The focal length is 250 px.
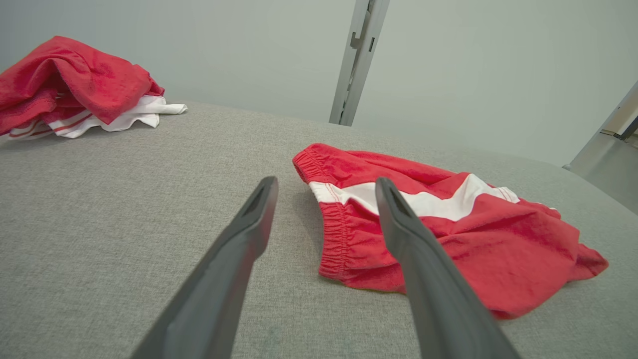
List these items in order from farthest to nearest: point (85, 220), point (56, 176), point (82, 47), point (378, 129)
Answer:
point (378, 129) > point (82, 47) > point (56, 176) > point (85, 220)

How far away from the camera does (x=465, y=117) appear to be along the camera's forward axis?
2.571 feet

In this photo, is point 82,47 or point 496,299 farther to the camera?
point 82,47

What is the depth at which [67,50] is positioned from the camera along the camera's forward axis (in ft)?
0.845

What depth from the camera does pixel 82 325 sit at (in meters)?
0.138

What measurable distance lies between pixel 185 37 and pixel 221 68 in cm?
10.6

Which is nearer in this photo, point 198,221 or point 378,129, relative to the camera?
point 198,221

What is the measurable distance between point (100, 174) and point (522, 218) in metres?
0.399

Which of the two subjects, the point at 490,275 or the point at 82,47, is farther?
the point at 82,47

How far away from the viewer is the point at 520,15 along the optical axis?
62.3cm

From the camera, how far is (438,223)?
0.204 metres

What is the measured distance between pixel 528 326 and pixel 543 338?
0.54 inches

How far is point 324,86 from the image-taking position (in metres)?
0.690

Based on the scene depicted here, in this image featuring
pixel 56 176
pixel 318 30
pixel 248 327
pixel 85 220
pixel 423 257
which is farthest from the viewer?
pixel 318 30

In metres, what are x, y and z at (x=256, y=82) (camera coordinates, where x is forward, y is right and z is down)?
(0.667, -0.173, -0.247)

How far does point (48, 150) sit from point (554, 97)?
1.209 meters

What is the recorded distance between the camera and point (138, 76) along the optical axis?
31.4 cm

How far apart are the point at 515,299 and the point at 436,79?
0.670 metres

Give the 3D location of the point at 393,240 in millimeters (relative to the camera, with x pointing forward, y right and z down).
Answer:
(84, 26, 24)

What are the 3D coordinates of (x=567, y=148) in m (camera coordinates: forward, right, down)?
(0.893, 0.953, -0.086)

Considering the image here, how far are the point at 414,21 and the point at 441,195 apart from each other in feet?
1.797

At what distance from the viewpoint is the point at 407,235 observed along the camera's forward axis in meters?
0.076

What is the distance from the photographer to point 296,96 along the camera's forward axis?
70.0 cm
